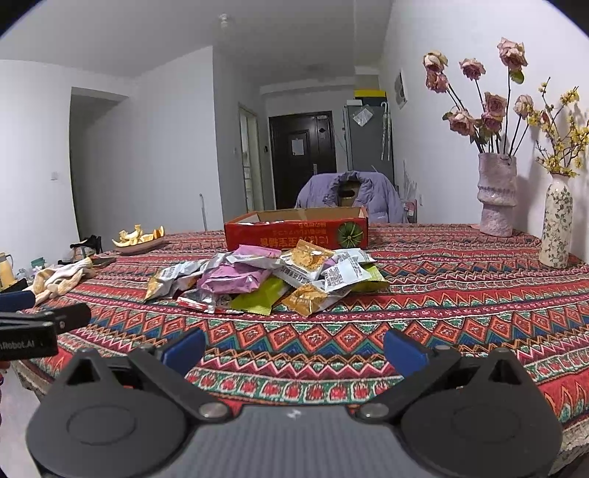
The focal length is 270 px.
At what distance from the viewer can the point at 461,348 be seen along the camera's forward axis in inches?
8.58

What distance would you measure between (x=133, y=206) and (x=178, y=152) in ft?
3.397

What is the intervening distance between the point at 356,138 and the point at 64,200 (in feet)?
11.005

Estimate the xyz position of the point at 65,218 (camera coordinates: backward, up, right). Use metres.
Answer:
(-2.076, 0.491, -2.412)

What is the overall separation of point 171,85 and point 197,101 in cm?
50.6

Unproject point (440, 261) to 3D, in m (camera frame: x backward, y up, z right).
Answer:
(-0.469, 0.008, 0.275)

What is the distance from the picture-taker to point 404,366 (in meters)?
0.103

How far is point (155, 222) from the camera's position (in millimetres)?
3202

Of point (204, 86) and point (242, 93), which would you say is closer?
point (204, 86)

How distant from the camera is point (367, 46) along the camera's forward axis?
96.30 inches

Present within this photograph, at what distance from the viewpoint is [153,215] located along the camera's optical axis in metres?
3.175

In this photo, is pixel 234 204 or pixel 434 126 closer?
pixel 434 126

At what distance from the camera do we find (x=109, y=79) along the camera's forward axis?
2.287m

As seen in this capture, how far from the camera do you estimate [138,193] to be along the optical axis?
311.2 centimetres

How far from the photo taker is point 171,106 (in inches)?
105.39

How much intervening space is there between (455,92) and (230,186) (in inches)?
108.63

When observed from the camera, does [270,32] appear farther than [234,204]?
No
